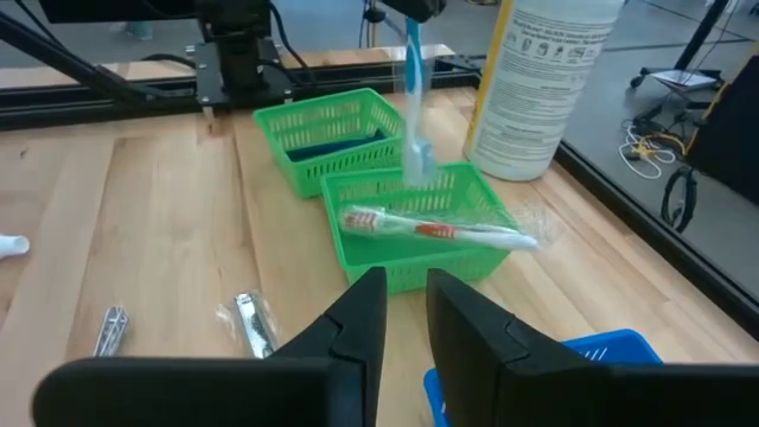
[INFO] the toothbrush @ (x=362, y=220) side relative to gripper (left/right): Left
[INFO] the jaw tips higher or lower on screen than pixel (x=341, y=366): Higher
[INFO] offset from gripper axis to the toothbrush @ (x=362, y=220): Left by 0.02 metres / down by 0.06 metres
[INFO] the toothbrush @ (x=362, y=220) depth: 0.33 metres
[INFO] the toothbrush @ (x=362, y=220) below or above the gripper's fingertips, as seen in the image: Above
